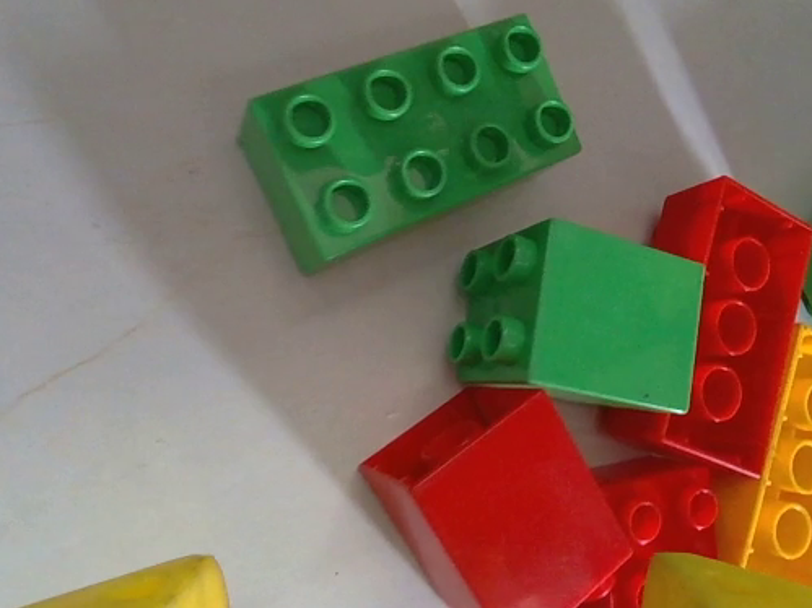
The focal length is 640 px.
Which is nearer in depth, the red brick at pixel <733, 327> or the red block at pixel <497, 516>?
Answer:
The red block.
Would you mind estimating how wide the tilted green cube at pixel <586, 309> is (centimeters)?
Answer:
Around 3.2 cm.
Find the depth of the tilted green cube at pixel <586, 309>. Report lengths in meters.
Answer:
Around 0.121 m.
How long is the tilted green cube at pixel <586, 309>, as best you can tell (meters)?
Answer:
Around 0.050 m.
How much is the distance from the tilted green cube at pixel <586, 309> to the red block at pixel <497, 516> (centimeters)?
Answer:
Around 4.2 cm.
